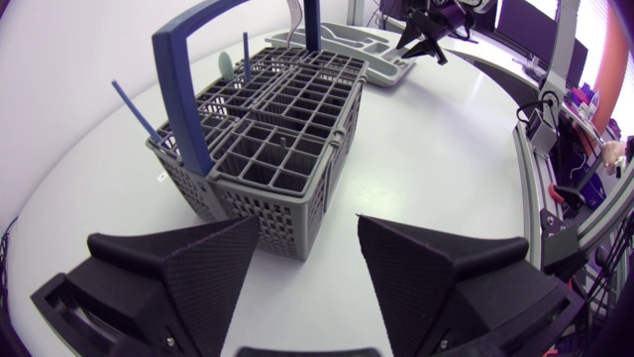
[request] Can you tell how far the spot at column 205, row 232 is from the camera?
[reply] It's about 6.4 cm away.
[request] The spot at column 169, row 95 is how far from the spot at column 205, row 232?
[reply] It comes to 7.5 cm.
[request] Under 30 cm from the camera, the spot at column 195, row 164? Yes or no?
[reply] yes
